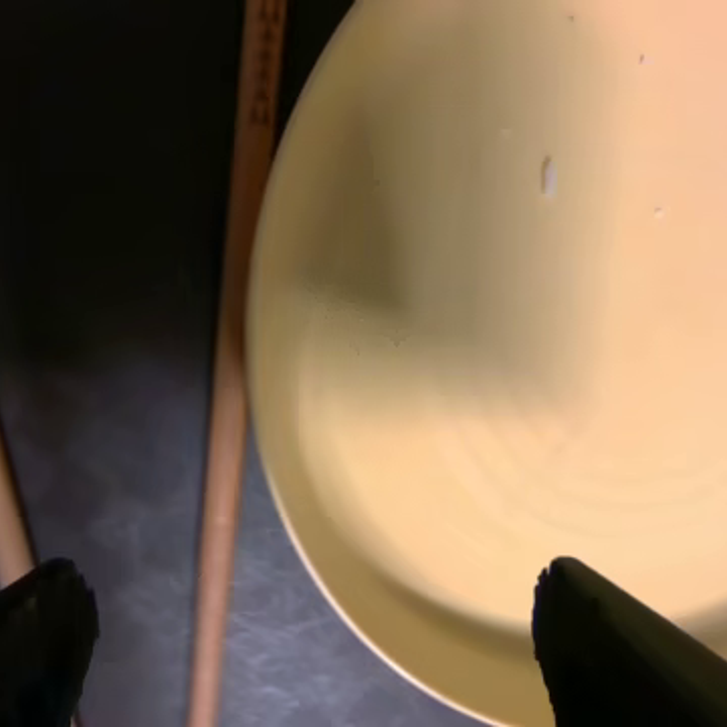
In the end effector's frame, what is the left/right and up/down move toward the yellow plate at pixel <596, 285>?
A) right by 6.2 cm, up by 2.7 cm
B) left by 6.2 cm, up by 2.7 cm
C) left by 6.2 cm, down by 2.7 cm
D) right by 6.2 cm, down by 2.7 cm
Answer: A
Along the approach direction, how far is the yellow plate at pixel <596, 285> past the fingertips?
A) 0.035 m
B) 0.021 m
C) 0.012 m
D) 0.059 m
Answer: D
